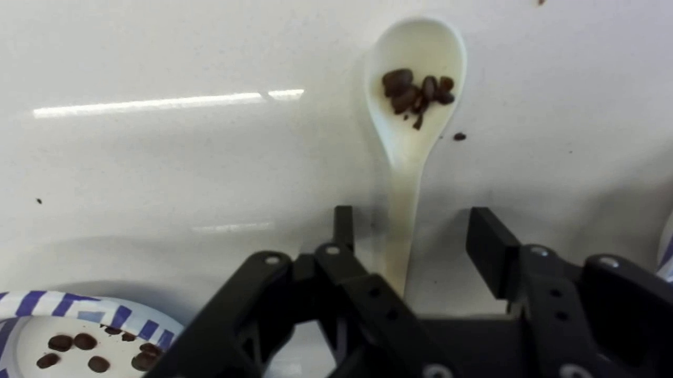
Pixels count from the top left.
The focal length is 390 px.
- the white spoon at (x=415, y=49) observed depth: 13.8 centimetres
- farther item, the spot at (x=157, y=245) vs the spot at (x=28, y=95): The spot at (x=157, y=245)
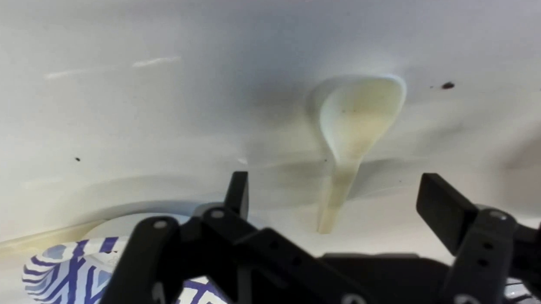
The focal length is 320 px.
- the spot at (x=309, y=251) observed depth: 26.4 centimetres
- farther item, the spot at (x=444, y=164) vs the table at (x=189, y=103): The spot at (x=444, y=164)
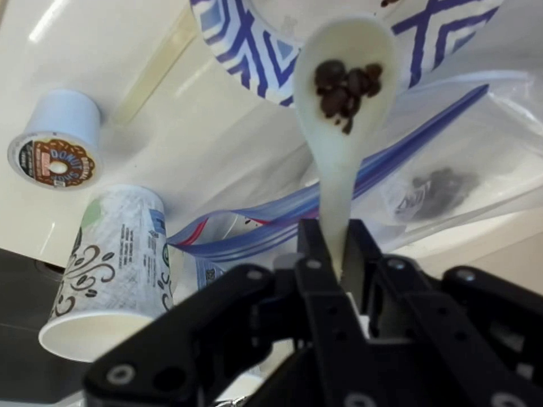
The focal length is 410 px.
- the white spoon at (x=336, y=164) observed depth: 16.3 centimetres
- farther item, the spot at (x=451, y=132) vs the spot at (x=33, y=379): The spot at (x=33, y=379)
